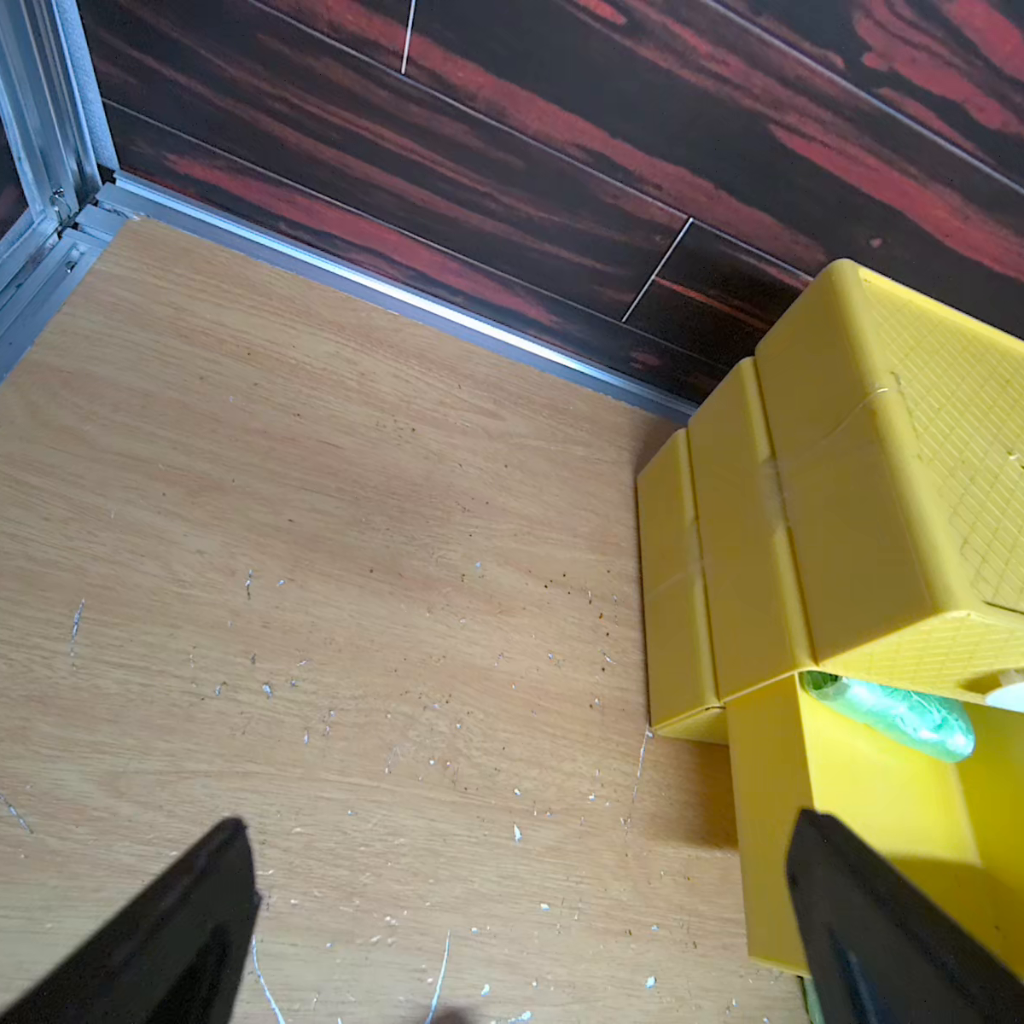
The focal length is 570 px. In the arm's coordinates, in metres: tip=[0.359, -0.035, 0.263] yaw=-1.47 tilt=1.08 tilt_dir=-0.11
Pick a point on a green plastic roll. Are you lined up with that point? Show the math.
Green plastic roll: pixel (924, 719)
Spot straight below the gripper: (331, 890)
Offset right in the picture ~ 0.307 m
Offset up in the picture ~ 0.080 m
Picture right, in the arm's axes = (cos(yaw), sin(yaw)) = (cos(-1.47), sin(-1.47)) = (0.101, -0.995)
Picture up, in the arm's axes = (-sin(yaw), cos(yaw)) = (0.995, 0.101)
Move = offset right * picture right + offset up * picture up = 0.307 * (0.101, -0.995) + 0.080 * (0.995, 0.101) = (0.111, -0.297) m
Goal = tip + move = (0.359, -0.035) + (0.111, -0.297) = (0.470, -0.332) m
Length of the move = sqrt(0.111**2 + (-0.297)**2) = 0.317 m
Lined up (within 0.02 m)? 0.317 >= 0.02, so no
